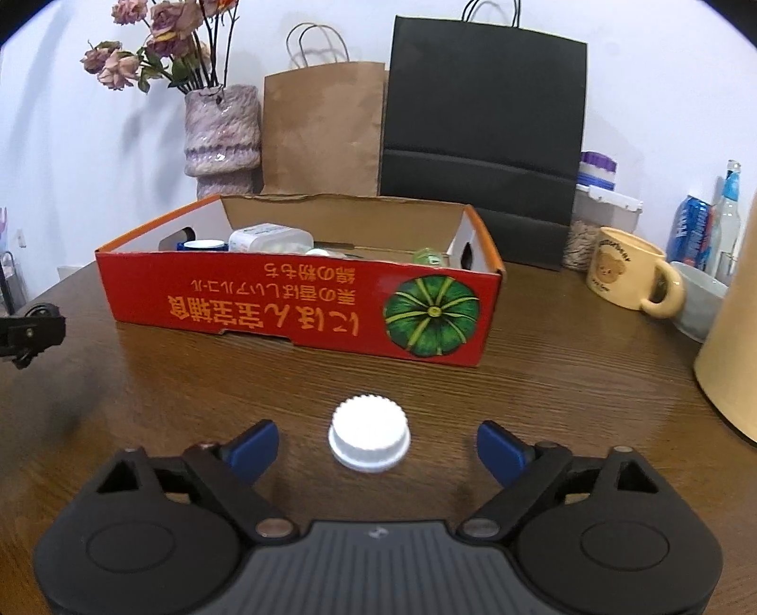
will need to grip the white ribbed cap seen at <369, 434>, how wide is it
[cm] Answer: 4.0 centimetres.
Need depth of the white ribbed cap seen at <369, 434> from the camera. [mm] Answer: 164 millimetres.
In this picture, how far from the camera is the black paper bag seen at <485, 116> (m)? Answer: 0.355 metres.
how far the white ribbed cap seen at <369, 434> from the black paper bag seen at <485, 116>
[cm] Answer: 39.7 centimetres.
